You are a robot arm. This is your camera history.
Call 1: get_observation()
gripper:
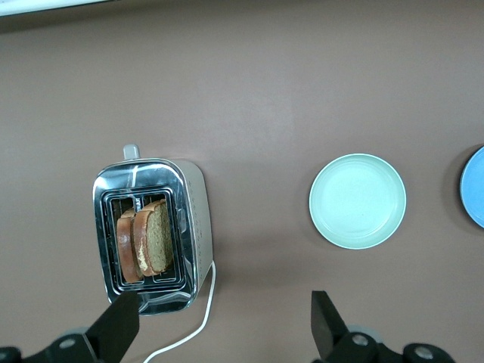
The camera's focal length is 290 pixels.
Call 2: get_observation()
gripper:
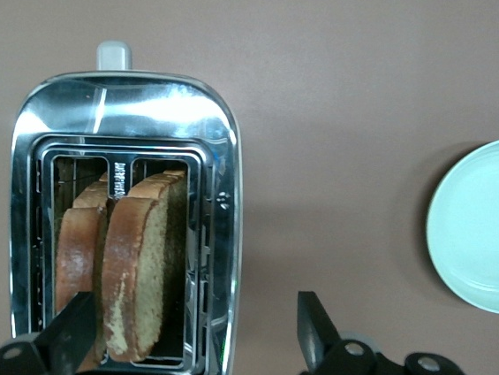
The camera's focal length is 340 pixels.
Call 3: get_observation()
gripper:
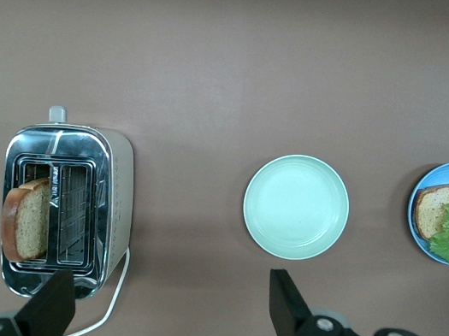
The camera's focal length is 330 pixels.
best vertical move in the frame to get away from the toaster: down
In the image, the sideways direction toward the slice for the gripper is left.
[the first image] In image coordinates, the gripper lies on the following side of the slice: right.
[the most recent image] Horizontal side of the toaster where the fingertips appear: right
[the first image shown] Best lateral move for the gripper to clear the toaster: right.
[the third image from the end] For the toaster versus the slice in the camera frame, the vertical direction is up.
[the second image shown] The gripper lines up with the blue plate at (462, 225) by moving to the right.
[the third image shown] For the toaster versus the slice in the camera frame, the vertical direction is up.
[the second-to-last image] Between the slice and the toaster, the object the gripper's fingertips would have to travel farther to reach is the toaster.
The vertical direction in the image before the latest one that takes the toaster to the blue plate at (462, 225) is down.
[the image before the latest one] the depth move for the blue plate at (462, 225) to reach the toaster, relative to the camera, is closer
